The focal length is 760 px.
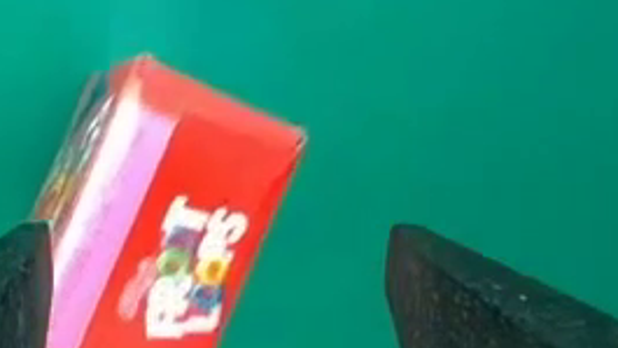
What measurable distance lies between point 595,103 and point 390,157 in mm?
92

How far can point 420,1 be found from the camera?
305 mm

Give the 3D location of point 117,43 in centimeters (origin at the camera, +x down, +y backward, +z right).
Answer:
(-4.7, -26.6, -7.0)

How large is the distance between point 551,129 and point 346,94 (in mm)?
90

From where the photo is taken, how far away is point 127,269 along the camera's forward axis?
15.7 centimetres

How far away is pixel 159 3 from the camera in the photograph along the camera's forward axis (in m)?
0.27

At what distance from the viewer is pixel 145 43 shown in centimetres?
27.0

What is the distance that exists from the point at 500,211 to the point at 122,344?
0.21 m

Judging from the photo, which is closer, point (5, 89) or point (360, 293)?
point (5, 89)

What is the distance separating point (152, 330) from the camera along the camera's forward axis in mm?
161

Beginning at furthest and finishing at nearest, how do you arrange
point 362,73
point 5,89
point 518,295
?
1. point 362,73
2. point 5,89
3. point 518,295

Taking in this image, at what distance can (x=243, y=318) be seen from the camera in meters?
0.30

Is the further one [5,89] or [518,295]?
[5,89]

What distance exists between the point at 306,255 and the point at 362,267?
24 millimetres

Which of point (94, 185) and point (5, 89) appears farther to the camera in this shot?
point (5, 89)

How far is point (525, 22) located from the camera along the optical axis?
12.70 inches

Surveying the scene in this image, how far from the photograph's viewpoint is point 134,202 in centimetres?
15.6

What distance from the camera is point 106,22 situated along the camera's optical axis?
0.866 ft

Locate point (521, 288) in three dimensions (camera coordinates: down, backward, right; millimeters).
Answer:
(12, -90, 22)

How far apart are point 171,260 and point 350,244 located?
155mm

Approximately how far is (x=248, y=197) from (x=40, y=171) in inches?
5.07

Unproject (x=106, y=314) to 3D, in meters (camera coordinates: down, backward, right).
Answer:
(0.030, -0.156, -0.043)

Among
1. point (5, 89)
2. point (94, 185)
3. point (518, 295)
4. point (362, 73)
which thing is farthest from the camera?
point (362, 73)
